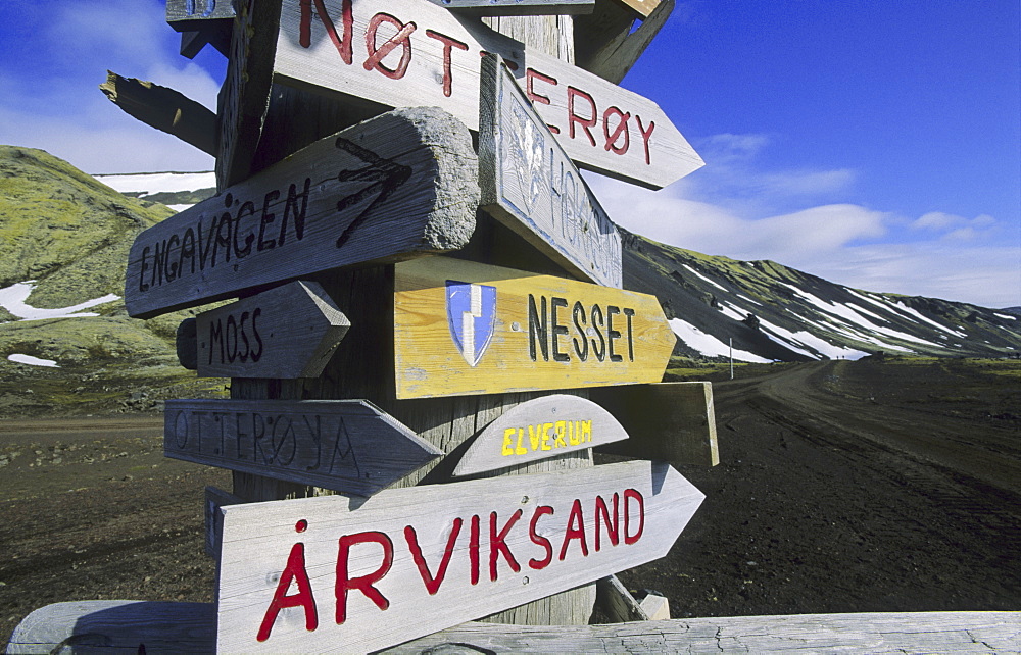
What is the true 3D distance from the wooden plank at bottom near [664, 421] to point [370, 301] (inches)? Number only.
26.4
Give me the depth of the broken wooden plank near [314, 214]. Report lengths in inches. Number only.
36.4
Which has the lower depth value, the signpost arrow near [433, 555] or the wooden plank at bottom near [664, 421]?
signpost arrow
Camera-to-yellow sign near [519, 331] range (inches)? Number only.
40.6
Tell me the distance from the viewpoint to point [370, 301]. Report lengths in inches. Number only.
38.8
Between the yellow sign near [519, 331] and the broken wooden plank near [314, 214], what's the distance (inches)? Number only.
13.8
